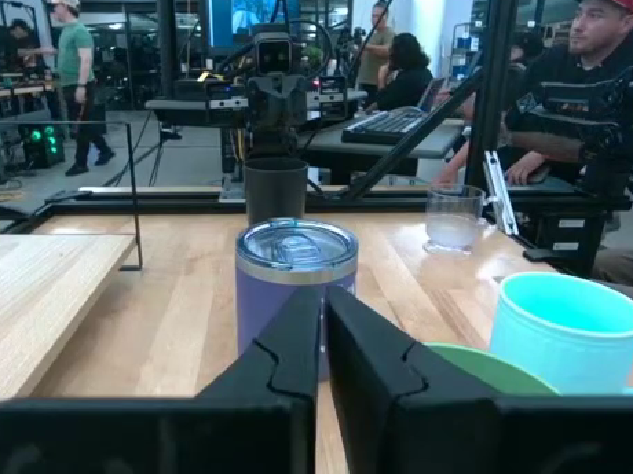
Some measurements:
If the dark tumbler and the cyan mug were slid sideways until both sat on one line of sight from the camera, which would be hidden behind the other, the dark tumbler or the cyan mug?
A. the dark tumbler
B. the cyan mug
A.
Which way would a fan aimed from the dark tumbler at the cyan mug push the air, right or left as seen by the camera?
A. right
B. left
A.
The arm must reach the cyan mug, starting from the silvery lid; which direction across the image is that, right or left?
A. left
B. right
B.
Using top-left origin pixel coordinates, which of the silvery lid or the cyan mug has the minimum vertical coordinate?
A. the cyan mug
B. the silvery lid
B.
